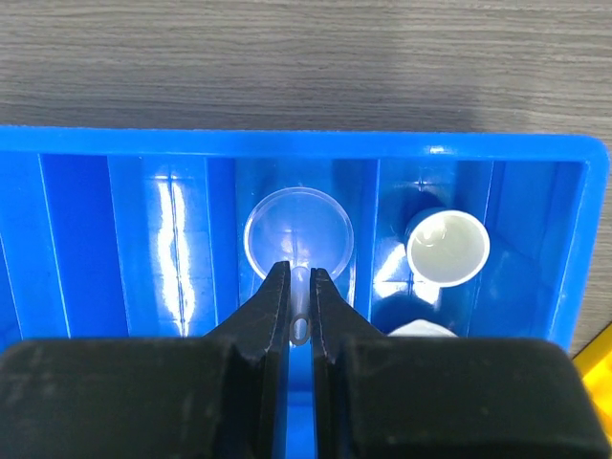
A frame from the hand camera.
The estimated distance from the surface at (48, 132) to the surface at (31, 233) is 13.5 cm.
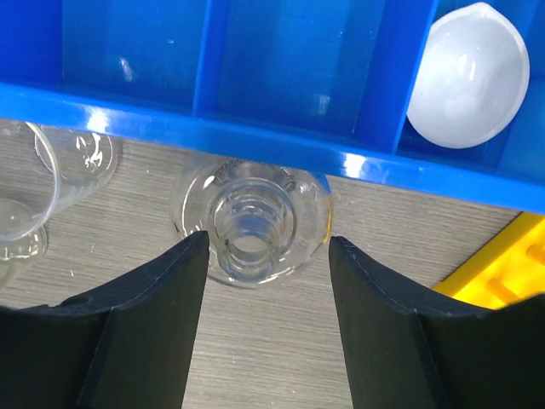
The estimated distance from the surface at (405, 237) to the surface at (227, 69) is 15.1 cm.
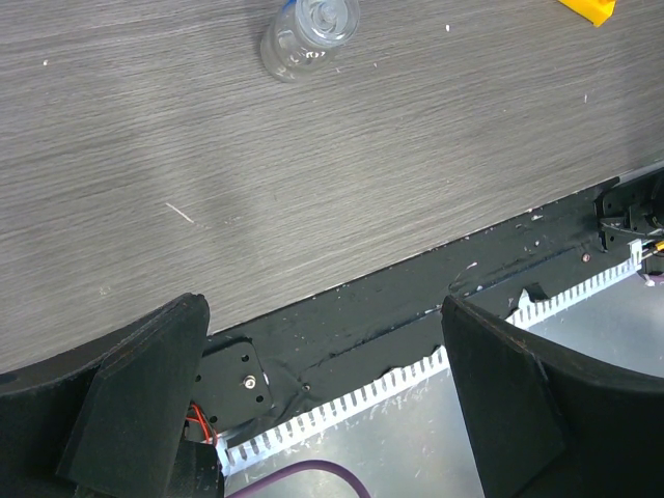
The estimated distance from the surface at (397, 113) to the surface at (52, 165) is 26.7 cm.
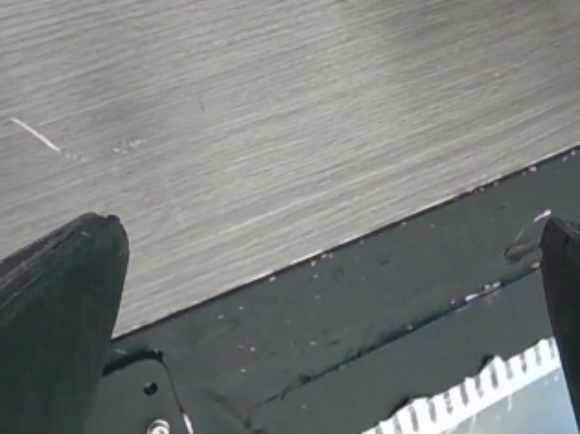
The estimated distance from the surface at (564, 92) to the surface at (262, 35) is 18.8 cm.
